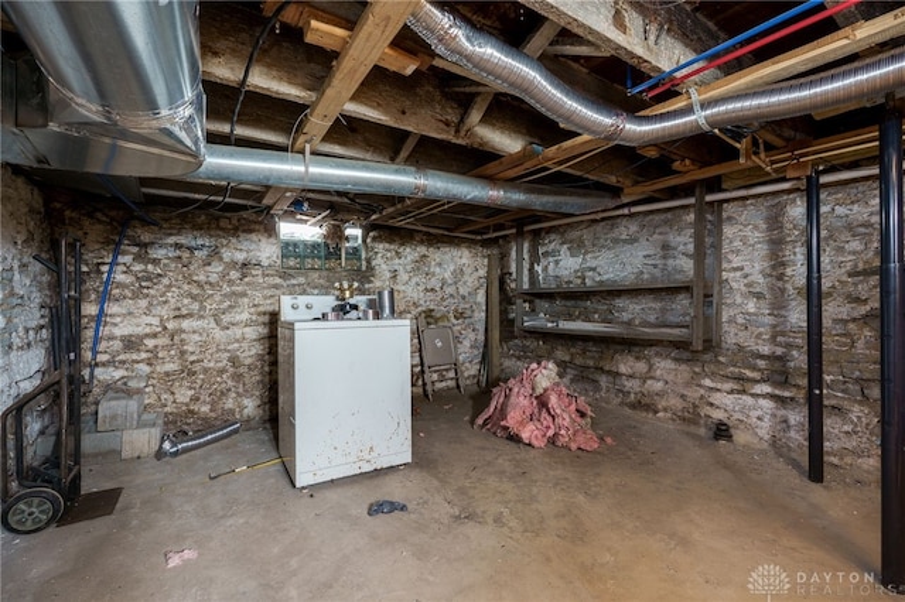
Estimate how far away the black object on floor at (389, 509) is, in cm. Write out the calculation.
Edges: (366, 511), (407, 505)
Actual span: about 22.3 cm
Span in pixels = sqrt((407 - 366)^2 + (511 - 505)^2) = 41 px
Focal length: about 380 px
Distance = focal length * actual span / span in pixels = 380 * 22.3 / 41 = 206.7 cm
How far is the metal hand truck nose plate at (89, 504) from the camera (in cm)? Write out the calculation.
Edges: (57, 526), (123, 488)
Actual span: about 41.5 cm
Span in pixels = sqrt((123 - 57)^2 + (526 - 488)^2) = 76 px
Distance = focal length * actual span / span in pixels = 380 * 41.5 / 76 = 207.5 cm
